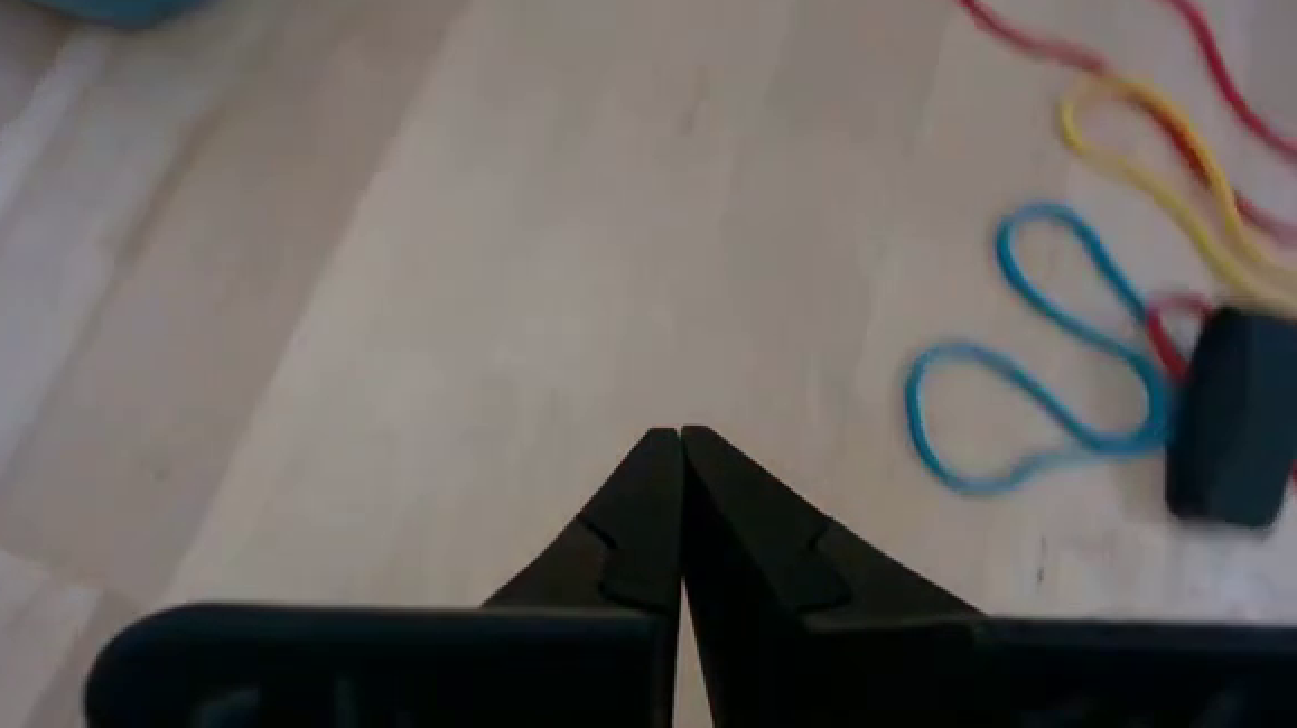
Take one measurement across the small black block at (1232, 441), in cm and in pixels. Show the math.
Actual size ≈ 5.4 cm
Opposite edges: (1218, 520), (1257, 313)
Size in pixels = √((1257 − 1218)² + (520 − 313)²) = 211 px
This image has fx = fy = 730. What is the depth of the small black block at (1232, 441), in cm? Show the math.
Depth = focal length × actual size ÷ size in pixels = 730 × 5.4 ÷ 211 = 18.7 cm
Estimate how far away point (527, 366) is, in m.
0.188
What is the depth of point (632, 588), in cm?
6.0
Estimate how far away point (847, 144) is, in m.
0.214
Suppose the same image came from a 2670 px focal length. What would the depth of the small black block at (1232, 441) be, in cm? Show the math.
Depth = focal length × actual size ÷ size in pixels = 2670 × 5.4 ÷ 211 = 68.3 cm
